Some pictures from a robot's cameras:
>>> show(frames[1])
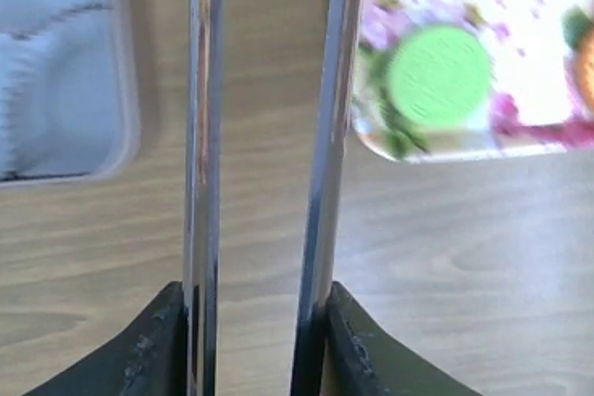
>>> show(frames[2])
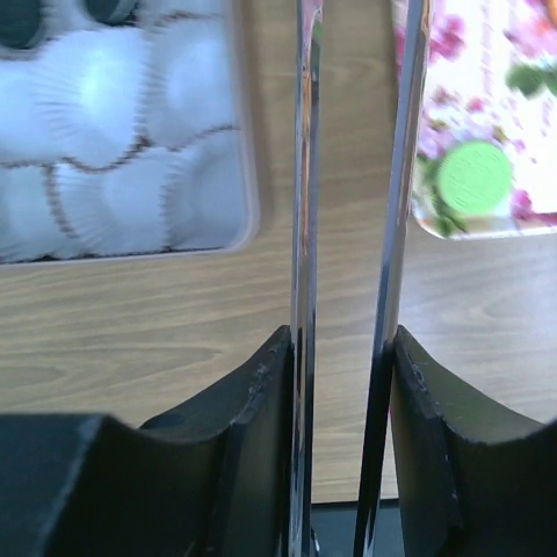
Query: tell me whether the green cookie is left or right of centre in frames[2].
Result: Right
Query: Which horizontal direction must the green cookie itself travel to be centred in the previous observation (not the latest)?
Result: Left
